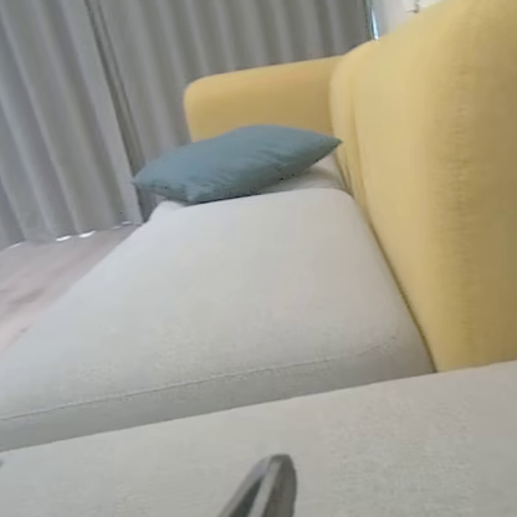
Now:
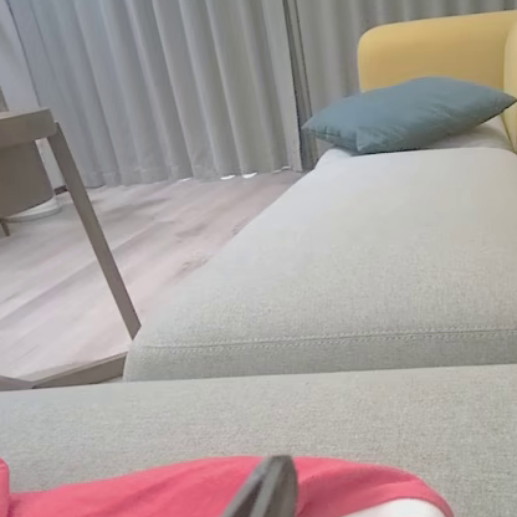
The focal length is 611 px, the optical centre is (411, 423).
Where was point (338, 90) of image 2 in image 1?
[170, 141]
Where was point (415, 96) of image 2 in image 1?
[242, 144]
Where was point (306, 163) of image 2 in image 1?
[144, 216]
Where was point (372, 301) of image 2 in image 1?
[199, 348]
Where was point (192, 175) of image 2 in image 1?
[23, 240]
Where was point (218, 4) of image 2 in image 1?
[31, 64]
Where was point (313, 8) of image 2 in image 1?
[134, 63]
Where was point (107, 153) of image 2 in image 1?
out of view
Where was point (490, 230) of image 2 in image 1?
[315, 267]
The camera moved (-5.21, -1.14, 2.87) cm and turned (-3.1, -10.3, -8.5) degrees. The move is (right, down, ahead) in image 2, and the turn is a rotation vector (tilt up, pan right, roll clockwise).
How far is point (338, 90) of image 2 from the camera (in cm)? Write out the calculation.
In image 1: (170, 141)
Lens distortion: small
Without the rotation = (170, 141) rotated by (3.1, 10.3, 8.5) degrees = (329, 90)
Shift in x = 329 - 338 = -9 px, too small to triangulate
Depth by eye ≈ 348.3 cm
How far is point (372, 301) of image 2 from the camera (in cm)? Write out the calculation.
In image 1: (199, 348)
Lens distortion: small
Without the rotation = (199, 348) rotated by (3.1, 10.3, 8.5) degrees = (329, 297)
Shift in x = 329 - 372 = -43 px
Pixels from centre = 329 - 411 = -82 px
Depth = (focal length × move right - pixels from centre × move ahead) / shift = (611 × (-5.21) - (-82) × 2.87) / (-43) = (-3183.31 - (-235.34)) / (-43) = -2947.97 / (-43) = 68.6 cm
